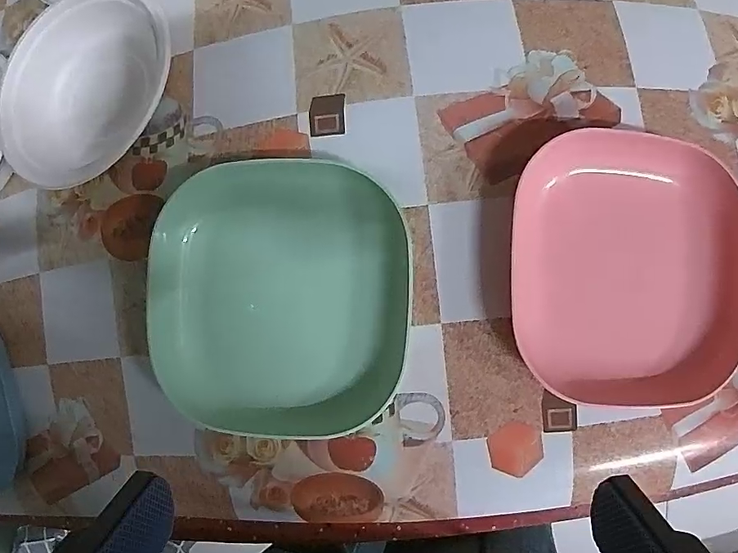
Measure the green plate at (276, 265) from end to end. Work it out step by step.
Physical span ≈ 15.9 cm
Endpoints: (274, 436), (282, 159)
Span in pixels = √((282 − 274)² + (436 − 159)²) = 277 px
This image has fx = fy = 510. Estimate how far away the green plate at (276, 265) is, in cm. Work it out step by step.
Depth = focal length × physical span / span in pixels = 510 × 15.9 / 277 = 29.3 cm
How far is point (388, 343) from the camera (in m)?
0.281
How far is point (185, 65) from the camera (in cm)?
29.0
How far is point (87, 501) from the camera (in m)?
0.320
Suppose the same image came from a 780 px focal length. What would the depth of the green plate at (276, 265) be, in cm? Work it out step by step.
Depth = focal length × physical span / span in pixels = 780 × 15.9 / 277 = 44.8 cm
